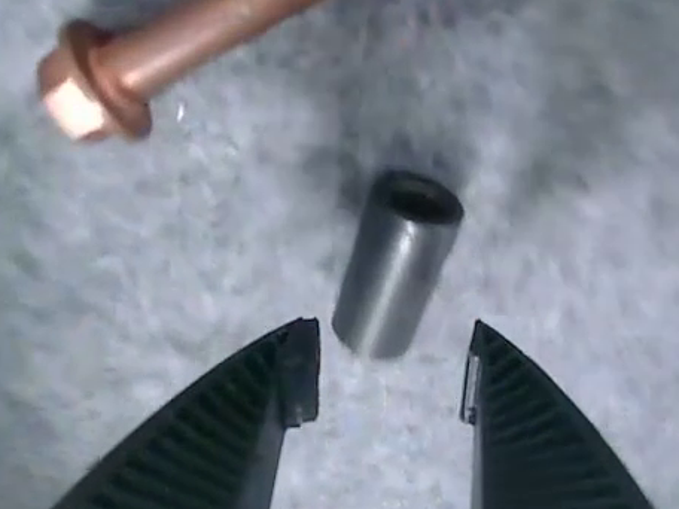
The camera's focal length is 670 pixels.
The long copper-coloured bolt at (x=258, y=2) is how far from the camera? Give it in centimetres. 10.1 cm
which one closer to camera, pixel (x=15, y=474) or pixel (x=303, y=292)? pixel (x=303, y=292)
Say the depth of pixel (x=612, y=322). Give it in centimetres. 15.5 cm
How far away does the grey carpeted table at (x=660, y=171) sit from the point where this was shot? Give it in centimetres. 13.2 cm
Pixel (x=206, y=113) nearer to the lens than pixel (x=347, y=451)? yes
